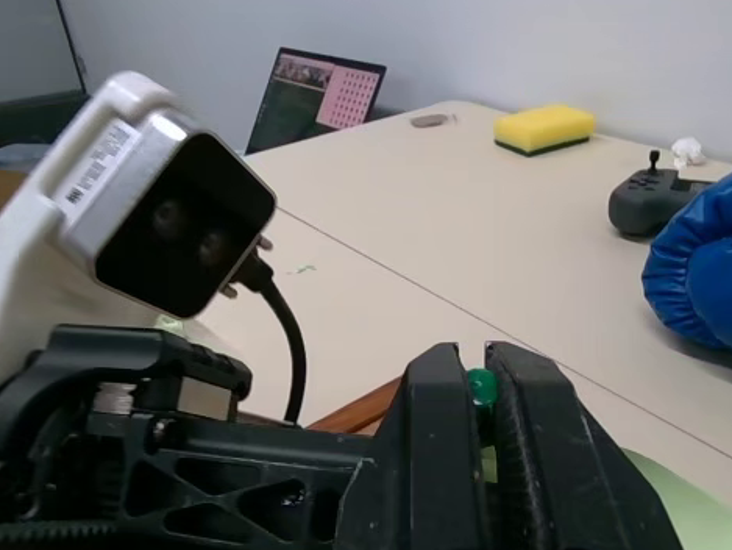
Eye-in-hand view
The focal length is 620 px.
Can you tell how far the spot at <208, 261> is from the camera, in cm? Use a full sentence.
Looking through the camera, the spot at <208, 261> is about 14.3 cm away.

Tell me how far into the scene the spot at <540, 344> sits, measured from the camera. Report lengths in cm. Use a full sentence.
Relative to the camera, the spot at <540, 344> sits at a depth of 37.5 cm.

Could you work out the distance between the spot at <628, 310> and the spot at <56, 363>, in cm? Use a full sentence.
Measured point to point, the spot at <628, 310> and the spot at <56, 363> are 36.1 cm apart.

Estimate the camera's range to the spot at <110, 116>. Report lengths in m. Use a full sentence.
The depth of the spot at <110, 116> is 0.129 m.

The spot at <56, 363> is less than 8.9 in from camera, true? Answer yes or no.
Yes.

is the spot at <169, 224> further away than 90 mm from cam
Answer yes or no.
Yes.

